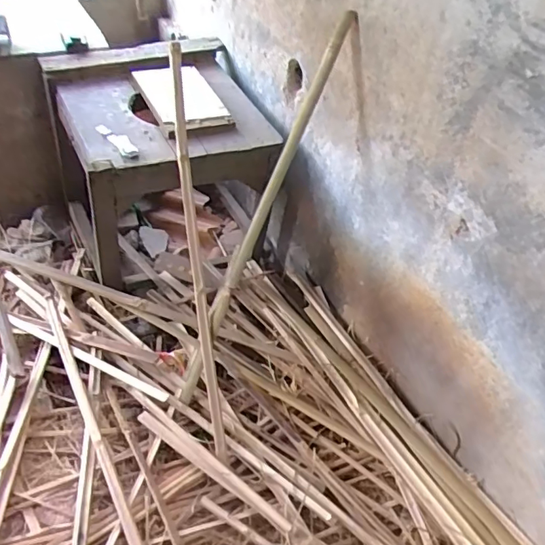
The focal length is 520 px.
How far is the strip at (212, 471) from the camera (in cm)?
97.9
